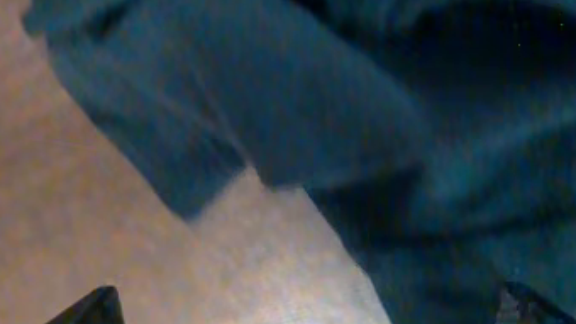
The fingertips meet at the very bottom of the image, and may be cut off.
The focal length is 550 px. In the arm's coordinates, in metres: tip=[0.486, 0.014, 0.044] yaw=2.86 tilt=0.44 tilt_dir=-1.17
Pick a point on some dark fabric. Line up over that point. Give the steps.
Dark fabric: at (553, 111)
Spot straight below the gripper: (362, 233)
Gap right in the picture ≈ 0.042 m
Gap up in the picture ≈ 0.033 m
Picture right, in the arm's axes = (cos(yaw), sin(yaw)) = (cos(2.86), sin(2.86)) = (-0.961, 0.278)
Picture up, in the arm's axes = (-sin(yaw), cos(yaw)) = (-0.278, -0.961)
Move = gap right * picture right + gap up * picture up = 0.042 * (-0.961, 0.278) + 0.033 * (-0.278, -0.961) = (-0.050, -0.020) m
Target = tip + move = (0.486, 0.014) + (-0.050, -0.020) = (0.436, -0.006) m
Length of the move = sqrt((-0.050)^2 + (-0.020)^2) = 0.054 m
Lined up before moving (within 0.02 m)? 0.054 >= 0.02, so no
